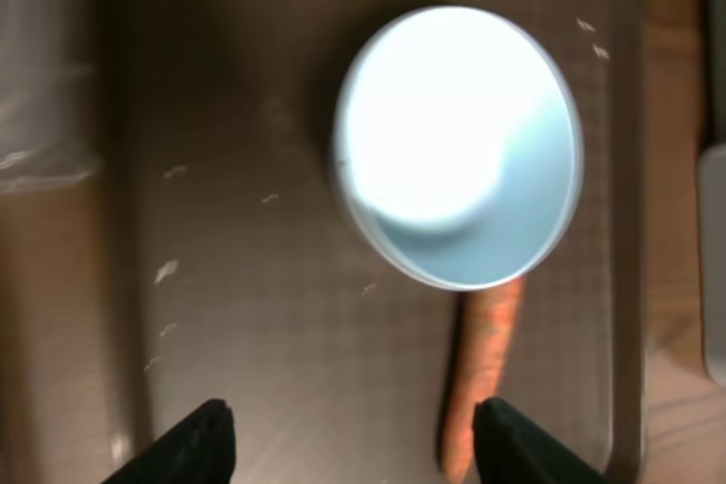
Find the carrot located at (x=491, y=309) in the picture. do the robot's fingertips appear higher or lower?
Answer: Lower.
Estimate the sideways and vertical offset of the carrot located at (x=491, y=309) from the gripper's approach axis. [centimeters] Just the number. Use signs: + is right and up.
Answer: (7.2, -5.4)
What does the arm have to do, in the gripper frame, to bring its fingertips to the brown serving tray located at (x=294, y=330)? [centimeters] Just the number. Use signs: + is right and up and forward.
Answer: (-2.6, -5.7, 11.4)
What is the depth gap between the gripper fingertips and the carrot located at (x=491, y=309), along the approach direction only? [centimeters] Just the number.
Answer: 12.7
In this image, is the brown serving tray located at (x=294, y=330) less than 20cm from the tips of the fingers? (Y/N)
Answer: Y.
